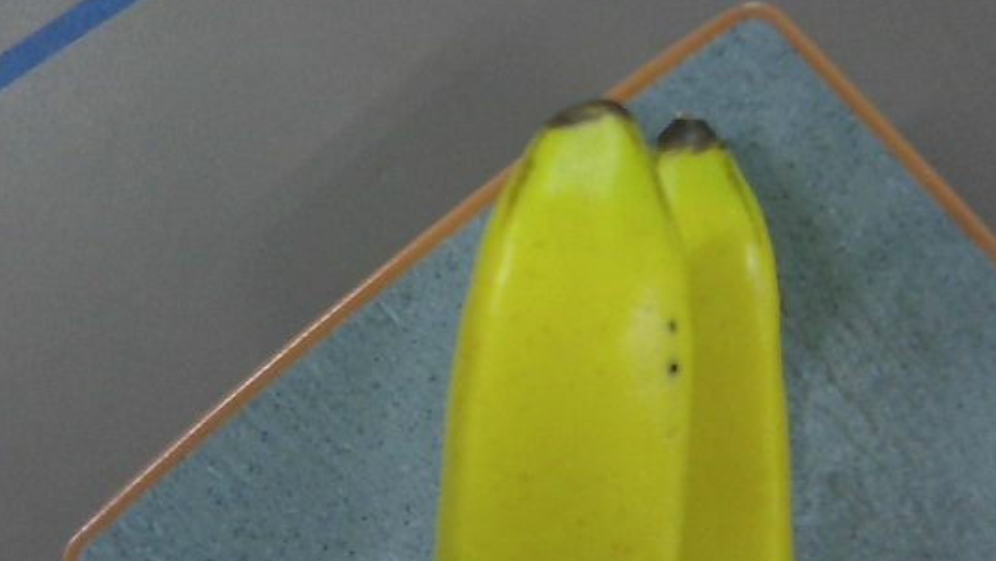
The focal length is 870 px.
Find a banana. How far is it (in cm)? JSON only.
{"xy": [565, 440], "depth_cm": 12.5}
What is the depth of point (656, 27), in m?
0.26
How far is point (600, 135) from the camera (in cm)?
13.4
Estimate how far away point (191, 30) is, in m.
0.28
